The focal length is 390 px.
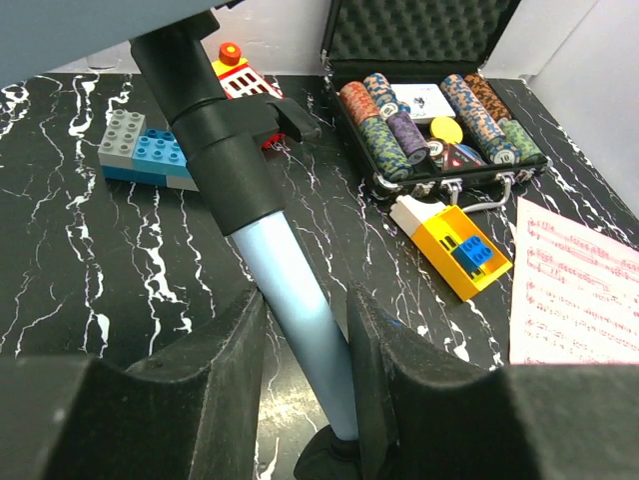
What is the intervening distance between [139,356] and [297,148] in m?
0.309

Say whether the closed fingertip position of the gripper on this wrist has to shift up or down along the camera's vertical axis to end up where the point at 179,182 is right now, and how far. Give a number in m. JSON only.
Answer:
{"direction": "up", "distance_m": 0.084}

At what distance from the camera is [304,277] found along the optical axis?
130 millimetres

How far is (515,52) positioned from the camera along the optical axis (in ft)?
2.306

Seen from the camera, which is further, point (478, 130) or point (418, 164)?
point (478, 130)

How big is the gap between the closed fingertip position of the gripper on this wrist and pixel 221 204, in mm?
48

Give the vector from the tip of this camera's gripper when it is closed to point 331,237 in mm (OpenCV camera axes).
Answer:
(24, -25, 297)

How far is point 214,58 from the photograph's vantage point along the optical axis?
52.7 centimetres

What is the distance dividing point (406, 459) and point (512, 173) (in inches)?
21.66

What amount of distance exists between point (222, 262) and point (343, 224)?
0.149 m

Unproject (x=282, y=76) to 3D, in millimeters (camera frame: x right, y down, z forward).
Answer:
(-45, -248, 579)

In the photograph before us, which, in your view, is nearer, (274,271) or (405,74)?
(274,271)

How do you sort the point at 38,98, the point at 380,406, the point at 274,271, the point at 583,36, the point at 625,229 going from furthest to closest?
the point at 583,36 > the point at 625,229 > the point at 38,98 > the point at 274,271 > the point at 380,406

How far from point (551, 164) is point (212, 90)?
1.938 ft

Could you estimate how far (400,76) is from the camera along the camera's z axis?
0.596 metres

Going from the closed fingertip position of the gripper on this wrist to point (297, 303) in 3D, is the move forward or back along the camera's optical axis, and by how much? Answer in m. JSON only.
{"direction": "back", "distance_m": 0.020}

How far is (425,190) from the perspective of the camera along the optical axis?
480mm

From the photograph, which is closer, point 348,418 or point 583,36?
point 348,418

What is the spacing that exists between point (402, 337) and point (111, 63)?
54.8 centimetres

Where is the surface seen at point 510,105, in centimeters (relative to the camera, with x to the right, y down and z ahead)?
(35.7, -24.7, 69.6)

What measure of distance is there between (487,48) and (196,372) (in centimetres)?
72.9

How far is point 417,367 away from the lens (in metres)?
0.071

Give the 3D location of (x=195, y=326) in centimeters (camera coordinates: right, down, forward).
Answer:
(-10.7, 7.6, 35.6)

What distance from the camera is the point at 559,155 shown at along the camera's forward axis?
65.0 centimetres

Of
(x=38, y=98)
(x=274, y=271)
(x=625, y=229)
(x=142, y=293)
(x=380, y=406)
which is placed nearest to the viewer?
(x=380, y=406)

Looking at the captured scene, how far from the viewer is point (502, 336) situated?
0.432 m

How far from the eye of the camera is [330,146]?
524 mm
